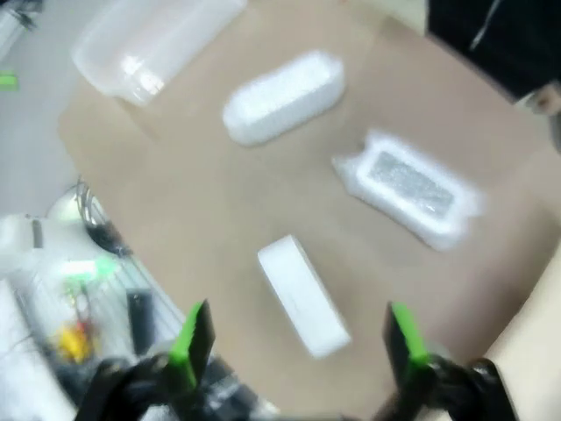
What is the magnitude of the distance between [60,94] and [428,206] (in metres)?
2.262

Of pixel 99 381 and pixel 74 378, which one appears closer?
pixel 99 381

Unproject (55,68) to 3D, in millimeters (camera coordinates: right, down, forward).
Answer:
(-1648, -1099, 1717)

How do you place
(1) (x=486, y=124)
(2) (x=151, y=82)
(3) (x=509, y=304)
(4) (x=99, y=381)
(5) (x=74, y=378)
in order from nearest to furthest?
(4) (x=99, y=381) < (3) (x=509, y=304) < (1) (x=486, y=124) < (2) (x=151, y=82) < (5) (x=74, y=378)

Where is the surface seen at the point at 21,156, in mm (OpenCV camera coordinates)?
(-1792, -431, 1638)

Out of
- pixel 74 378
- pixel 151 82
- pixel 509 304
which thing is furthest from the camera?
pixel 74 378

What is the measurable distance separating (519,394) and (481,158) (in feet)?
1.056

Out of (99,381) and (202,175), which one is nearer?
(99,381)

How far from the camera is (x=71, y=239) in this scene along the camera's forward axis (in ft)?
1.941

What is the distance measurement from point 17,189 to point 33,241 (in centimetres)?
162.4

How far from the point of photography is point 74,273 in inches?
23.44

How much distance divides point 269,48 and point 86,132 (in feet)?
1.306

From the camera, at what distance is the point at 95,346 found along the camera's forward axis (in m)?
0.635

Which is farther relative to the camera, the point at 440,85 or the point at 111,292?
the point at 111,292

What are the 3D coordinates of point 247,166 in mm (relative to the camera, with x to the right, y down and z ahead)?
(-49, -78, 462)

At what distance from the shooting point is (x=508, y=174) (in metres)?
0.380

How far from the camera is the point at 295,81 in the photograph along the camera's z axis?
1.256 feet

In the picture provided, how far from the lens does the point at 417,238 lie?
1.307 feet

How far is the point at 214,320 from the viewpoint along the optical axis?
0.442m

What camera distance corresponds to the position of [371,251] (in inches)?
16.12

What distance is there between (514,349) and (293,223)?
32.1 cm

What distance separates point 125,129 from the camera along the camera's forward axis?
523 millimetres

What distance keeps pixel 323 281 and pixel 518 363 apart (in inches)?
10.60
